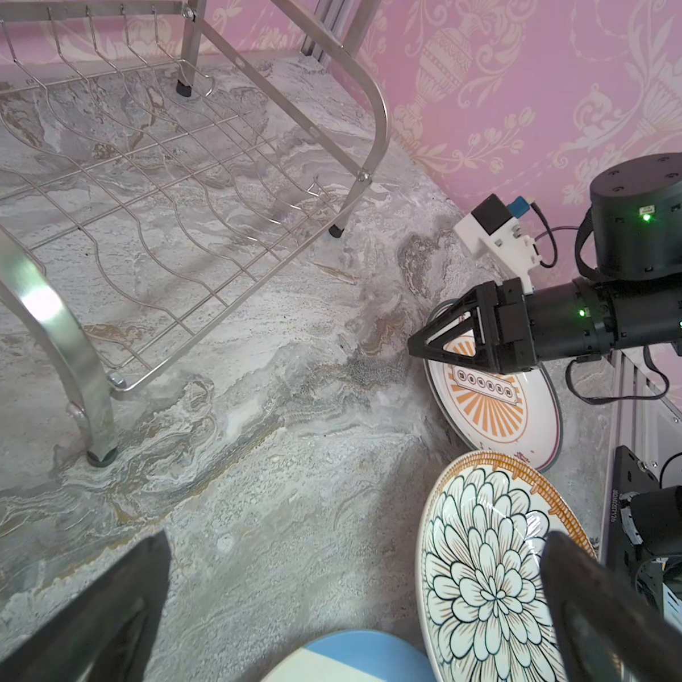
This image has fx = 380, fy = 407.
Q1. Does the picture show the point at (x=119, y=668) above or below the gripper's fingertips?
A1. Below.

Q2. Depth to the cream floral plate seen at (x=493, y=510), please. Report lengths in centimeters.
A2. Around 35.8 centimetres.

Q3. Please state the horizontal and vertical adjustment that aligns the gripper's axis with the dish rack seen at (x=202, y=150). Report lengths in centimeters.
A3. Left: 15.9 centimetres; up: 6.8 centimetres.

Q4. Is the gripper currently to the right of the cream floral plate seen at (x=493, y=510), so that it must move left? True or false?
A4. False.

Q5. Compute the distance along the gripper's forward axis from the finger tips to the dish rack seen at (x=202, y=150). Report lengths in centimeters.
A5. Around 39.2 centimetres.

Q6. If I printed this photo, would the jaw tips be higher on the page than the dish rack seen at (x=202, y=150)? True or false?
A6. False.

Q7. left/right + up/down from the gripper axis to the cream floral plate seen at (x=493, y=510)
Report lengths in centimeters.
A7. Right: 13.2 centimetres; down: 21.0 centimetres.

